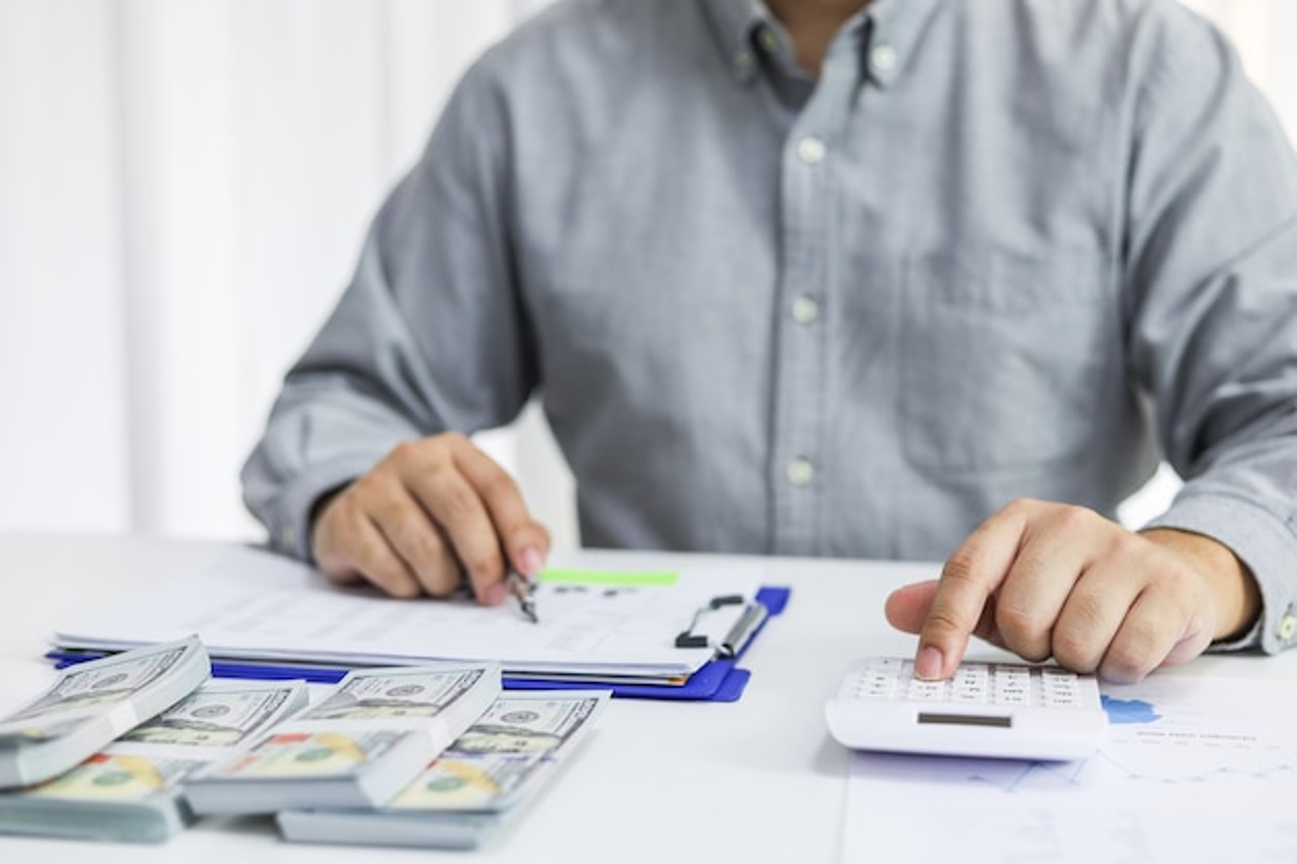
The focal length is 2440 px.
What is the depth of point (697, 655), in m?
1.008
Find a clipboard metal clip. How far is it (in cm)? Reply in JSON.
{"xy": [734, 630], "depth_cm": 105.5}
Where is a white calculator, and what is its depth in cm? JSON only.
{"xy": [968, 711], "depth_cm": 90.1}
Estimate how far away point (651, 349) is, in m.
1.422
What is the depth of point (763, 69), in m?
1.431
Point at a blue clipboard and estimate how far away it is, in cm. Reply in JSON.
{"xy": [699, 686], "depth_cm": 98.8}
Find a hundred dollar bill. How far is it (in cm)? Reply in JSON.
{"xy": [465, 778], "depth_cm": 85.6}
